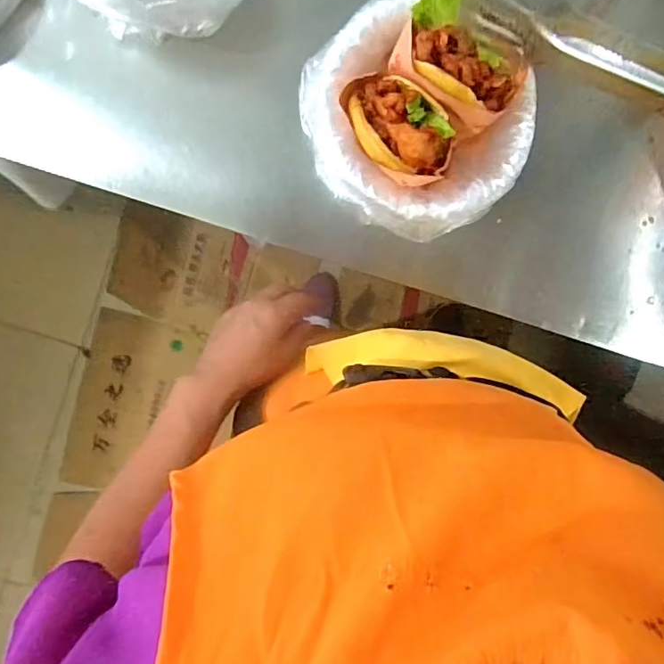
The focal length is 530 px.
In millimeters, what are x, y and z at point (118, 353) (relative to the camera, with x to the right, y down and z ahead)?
(-510, 50, 1356)

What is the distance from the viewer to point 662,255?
532mm

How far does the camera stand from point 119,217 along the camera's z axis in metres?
1.284

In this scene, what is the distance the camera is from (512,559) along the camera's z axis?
0.215 meters

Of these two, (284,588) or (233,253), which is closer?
(284,588)

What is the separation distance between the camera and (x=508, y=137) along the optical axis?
0.427m

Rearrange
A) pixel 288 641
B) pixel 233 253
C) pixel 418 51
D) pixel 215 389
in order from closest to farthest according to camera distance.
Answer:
pixel 288 641 < pixel 418 51 < pixel 215 389 < pixel 233 253

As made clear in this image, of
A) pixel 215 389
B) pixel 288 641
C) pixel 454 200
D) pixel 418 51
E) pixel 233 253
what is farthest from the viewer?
pixel 233 253

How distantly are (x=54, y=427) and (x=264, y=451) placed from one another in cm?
127.1

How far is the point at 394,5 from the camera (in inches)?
16.15

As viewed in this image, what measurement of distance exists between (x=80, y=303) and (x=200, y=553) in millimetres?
1247

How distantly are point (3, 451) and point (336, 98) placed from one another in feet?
4.441

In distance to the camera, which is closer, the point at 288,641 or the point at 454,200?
the point at 288,641

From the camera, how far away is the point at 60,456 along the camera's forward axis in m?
1.363

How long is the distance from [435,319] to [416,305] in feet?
0.194

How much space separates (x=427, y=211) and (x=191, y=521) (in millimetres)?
290

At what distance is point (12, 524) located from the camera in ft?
4.540

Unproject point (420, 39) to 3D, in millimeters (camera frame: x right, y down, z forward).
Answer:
(65, -213, 380)

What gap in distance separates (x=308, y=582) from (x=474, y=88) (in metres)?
0.352

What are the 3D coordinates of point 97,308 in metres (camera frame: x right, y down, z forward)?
(-0.553, -0.057, 1.343)

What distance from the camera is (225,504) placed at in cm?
24.9

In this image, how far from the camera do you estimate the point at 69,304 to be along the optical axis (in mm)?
1345

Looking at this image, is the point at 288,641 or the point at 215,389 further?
the point at 215,389
